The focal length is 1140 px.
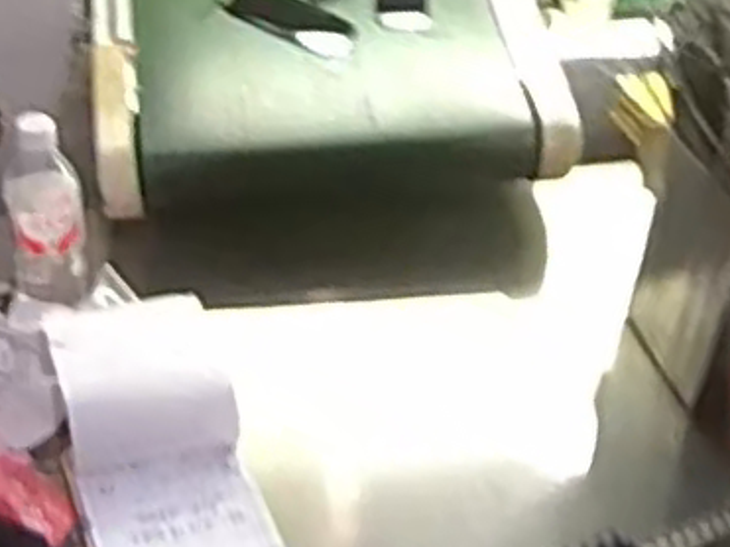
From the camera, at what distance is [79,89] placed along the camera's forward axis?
125.8 cm

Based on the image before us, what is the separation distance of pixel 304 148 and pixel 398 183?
0.341 ft

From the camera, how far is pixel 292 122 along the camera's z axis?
119.4cm

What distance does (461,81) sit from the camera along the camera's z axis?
1.24m

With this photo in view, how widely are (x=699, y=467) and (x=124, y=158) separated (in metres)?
0.61

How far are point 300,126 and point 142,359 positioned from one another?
335mm

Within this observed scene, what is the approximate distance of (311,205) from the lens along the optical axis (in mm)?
1189

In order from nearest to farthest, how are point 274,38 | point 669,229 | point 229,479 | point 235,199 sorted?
point 229,479 < point 669,229 < point 235,199 < point 274,38

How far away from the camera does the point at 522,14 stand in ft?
4.40

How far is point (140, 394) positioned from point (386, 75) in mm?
479

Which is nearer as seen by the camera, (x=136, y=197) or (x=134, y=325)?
(x=134, y=325)

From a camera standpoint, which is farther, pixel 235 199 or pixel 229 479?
pixel 235 199

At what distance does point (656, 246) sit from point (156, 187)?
48.0 centimetres

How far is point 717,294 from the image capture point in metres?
0.98

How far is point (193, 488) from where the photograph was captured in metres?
0.93

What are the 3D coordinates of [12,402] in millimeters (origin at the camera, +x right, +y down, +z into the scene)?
(-317, 114, 993)

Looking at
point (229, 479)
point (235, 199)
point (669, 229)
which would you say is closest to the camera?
point (229, 479)

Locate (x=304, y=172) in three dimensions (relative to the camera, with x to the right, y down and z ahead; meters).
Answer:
(-0.064, -0.102, 1.180)

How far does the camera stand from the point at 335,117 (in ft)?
3.95

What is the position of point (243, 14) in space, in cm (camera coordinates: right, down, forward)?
(-14.1, -29.1, 132.1)

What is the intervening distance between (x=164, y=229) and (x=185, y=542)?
372 millimetres

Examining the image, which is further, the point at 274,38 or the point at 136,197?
the point at 274,38

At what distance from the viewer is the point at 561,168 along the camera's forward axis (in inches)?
47.66
